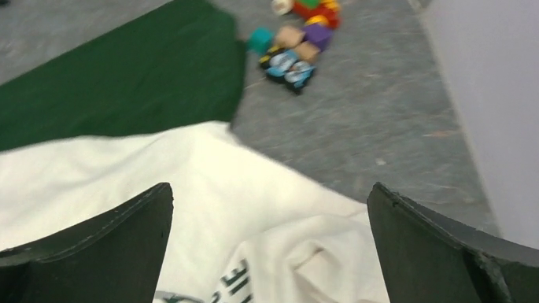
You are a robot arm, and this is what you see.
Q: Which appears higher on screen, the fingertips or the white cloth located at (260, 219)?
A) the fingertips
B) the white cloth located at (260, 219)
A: A
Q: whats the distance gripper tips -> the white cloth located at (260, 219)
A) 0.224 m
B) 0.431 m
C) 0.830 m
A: A
